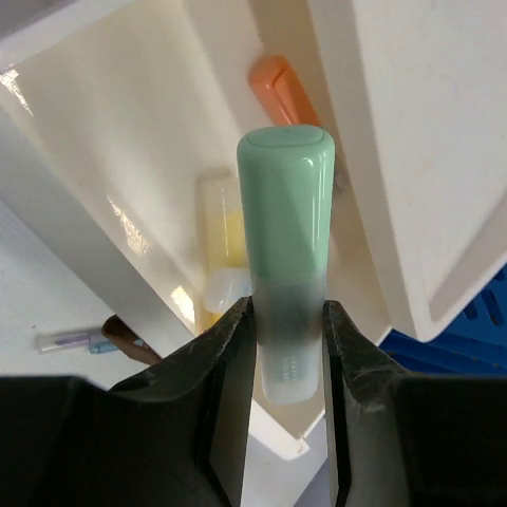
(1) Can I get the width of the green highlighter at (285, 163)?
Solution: 2.2 cm
